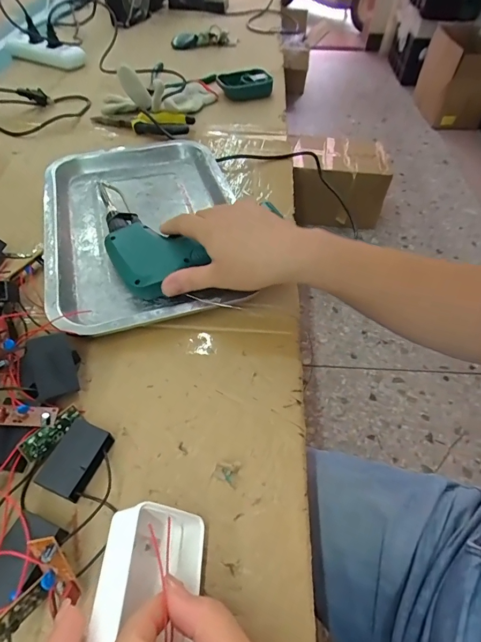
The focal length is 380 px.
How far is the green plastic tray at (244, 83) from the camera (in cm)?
65.0
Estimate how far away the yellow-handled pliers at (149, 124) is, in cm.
56.7
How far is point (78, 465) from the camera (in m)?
0.258
